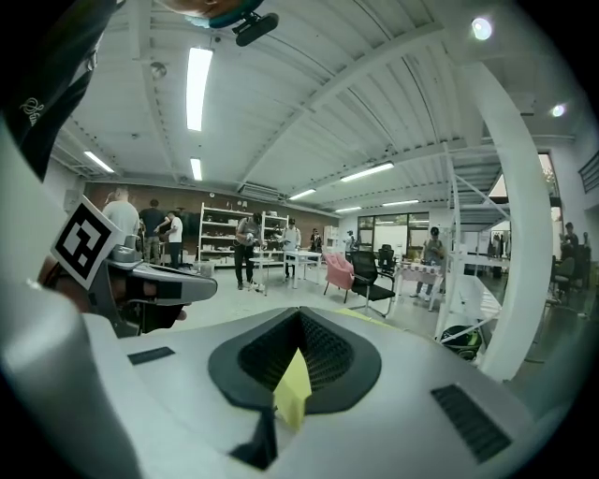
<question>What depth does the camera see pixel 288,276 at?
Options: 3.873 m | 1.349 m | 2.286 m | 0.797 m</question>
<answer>3.873 m</answer>
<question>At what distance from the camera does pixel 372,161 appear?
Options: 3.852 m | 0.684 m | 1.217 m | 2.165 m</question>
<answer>2.165 m</answer>
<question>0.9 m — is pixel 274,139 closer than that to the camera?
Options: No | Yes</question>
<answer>No</answer>
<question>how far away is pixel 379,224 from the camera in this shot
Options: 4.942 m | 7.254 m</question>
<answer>4.942 m</answer>
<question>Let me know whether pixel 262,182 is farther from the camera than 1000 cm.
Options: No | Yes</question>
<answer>No</answer>
